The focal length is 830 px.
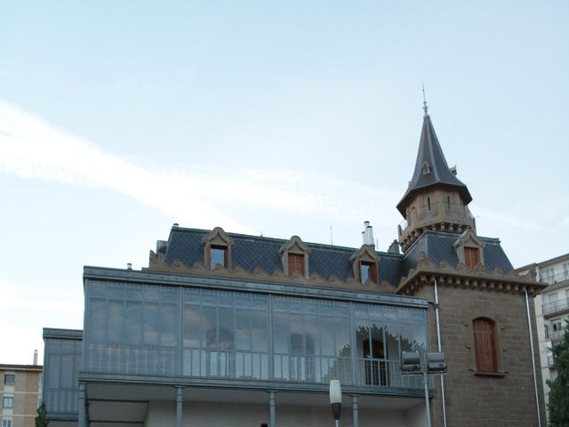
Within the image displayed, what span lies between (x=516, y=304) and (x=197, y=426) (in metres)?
14.4

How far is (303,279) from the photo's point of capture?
34.4 meters

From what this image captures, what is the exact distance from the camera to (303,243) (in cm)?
3581

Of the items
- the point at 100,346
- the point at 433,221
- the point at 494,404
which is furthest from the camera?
the point at 433,221

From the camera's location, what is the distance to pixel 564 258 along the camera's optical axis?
7262 cm

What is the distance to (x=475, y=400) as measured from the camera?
32531 millimetres

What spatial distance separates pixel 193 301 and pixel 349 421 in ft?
26.8

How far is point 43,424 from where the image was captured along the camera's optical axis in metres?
28.9

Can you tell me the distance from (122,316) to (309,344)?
6973mm

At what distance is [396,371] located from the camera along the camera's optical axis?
31922 millimetres

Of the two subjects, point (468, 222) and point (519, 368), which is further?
point (468, 222)

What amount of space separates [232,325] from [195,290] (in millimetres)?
1821

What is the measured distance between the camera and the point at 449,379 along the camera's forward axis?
32.4 metres

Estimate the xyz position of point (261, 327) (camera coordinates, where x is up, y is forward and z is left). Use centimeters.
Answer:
(-415, 3023, 82)

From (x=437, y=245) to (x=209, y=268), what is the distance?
1019 cm

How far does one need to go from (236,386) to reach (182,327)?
278cm

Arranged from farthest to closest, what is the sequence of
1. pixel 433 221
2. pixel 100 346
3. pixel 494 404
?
1. pixel 433 221
2. pixel 494 404
3. pixel 100 346

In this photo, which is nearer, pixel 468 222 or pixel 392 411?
pixel 392 411

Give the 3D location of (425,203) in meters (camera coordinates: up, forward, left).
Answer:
(0.50, 41.12, -6.95)

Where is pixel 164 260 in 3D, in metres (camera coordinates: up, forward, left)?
(-1.89, 33.78, 4.85)

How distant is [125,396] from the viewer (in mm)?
29703

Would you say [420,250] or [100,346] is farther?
[420,250]

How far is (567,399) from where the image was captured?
3125cm
